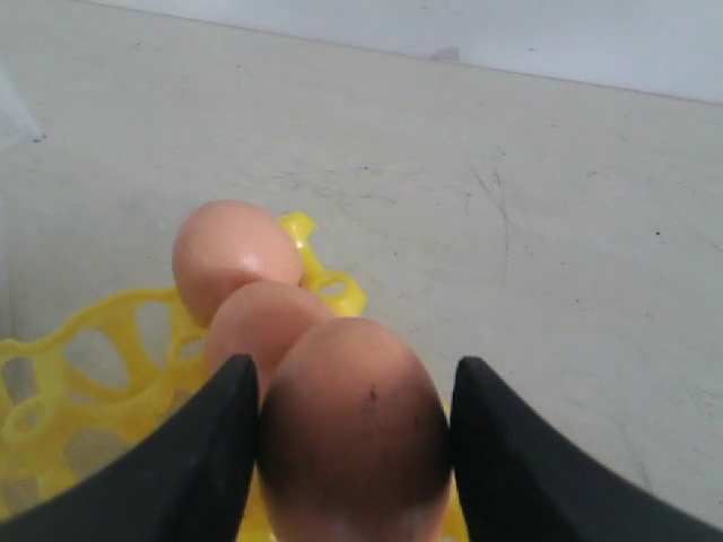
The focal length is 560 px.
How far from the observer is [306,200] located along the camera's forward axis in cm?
29.1

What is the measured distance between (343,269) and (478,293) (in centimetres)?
6.1

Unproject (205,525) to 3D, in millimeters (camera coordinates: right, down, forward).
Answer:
(-23, 41, 82)

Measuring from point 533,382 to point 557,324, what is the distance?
27 mm

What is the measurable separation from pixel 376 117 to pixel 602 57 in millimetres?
130

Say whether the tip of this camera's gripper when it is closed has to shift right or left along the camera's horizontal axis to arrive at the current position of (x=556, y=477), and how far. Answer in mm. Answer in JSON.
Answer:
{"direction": "right", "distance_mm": 27}

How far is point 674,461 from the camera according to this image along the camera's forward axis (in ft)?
0.563

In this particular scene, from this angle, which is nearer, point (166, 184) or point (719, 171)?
point (719, 171)

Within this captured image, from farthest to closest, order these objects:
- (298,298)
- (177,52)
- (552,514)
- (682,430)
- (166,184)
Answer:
(177,52), (166,184), (682,430), (298,298), (552,514)

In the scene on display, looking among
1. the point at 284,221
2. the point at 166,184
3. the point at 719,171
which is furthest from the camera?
the point at 166,184

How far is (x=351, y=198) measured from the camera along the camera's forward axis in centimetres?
28.7

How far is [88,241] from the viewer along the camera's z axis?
0.297 metres

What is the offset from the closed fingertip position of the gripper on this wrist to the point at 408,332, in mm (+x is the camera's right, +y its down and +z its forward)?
(20, 2, 101)

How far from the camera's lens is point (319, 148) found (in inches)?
12.75

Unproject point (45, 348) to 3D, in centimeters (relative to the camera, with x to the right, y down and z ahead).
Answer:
(-11.1, 3.5, 19.9)

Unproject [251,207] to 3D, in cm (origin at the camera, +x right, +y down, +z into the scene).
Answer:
(-3.8, -1.4, 19.4)

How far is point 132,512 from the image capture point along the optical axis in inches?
2.55

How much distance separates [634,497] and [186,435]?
0.204 feet

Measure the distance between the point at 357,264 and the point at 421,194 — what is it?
2.15 inches

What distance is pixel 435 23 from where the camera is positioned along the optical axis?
0.356 metres

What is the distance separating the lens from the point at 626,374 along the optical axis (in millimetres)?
194

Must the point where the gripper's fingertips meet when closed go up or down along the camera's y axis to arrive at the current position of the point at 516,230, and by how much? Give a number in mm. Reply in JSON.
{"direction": "up", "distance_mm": 40}

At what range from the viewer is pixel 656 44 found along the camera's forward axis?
294mm

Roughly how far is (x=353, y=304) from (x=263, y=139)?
18.5 cm

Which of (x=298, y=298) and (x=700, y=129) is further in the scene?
(x=700, y=129)

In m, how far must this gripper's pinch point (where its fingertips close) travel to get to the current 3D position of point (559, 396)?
0.101

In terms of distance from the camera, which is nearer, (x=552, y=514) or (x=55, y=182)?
(x=552, y=514)
